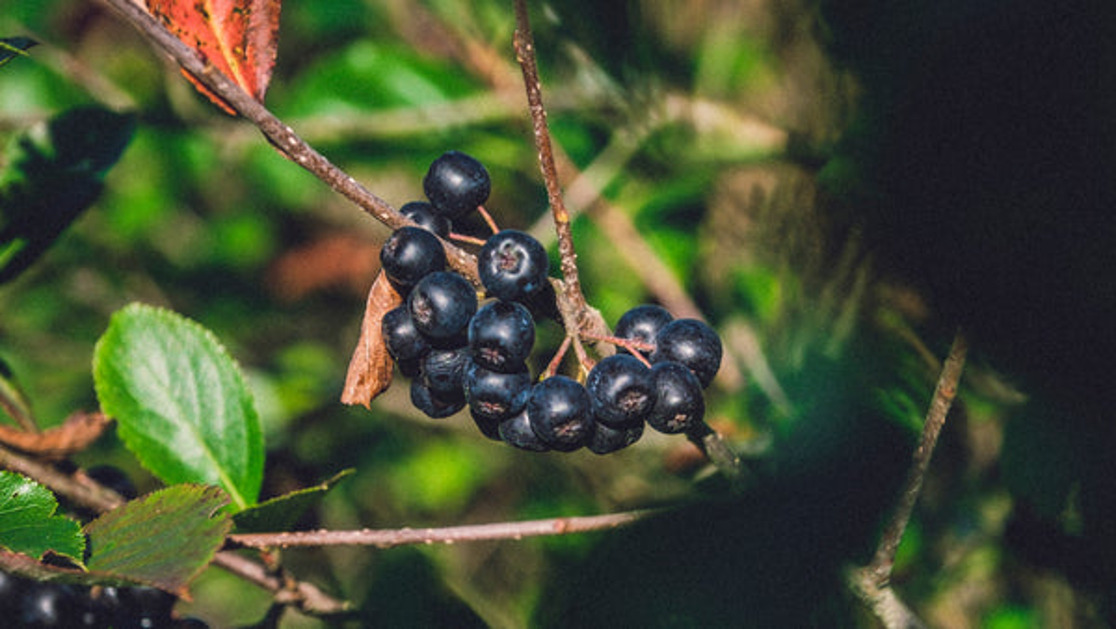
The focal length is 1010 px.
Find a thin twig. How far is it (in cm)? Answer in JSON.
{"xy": [445, 533], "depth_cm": 13.3}
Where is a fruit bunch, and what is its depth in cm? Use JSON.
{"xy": [506, 335], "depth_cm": 13.5}
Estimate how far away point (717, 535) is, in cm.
15.1
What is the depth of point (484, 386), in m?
0.141
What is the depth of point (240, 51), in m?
0.136
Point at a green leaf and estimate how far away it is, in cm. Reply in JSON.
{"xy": [179, 402], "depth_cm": 17.5}
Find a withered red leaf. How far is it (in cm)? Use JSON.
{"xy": [371, 348], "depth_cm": 14.9}
